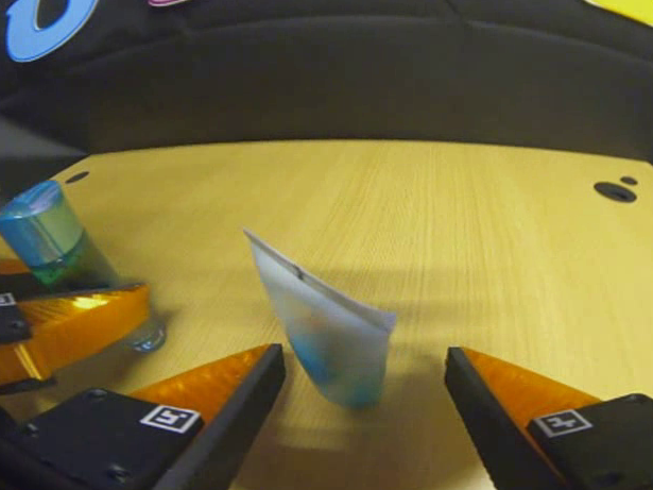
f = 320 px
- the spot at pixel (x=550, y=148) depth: 0.400 metres
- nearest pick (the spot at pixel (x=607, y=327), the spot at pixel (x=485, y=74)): the spot at pixel (x=607, y=327)
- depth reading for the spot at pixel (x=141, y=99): 0.466 metres
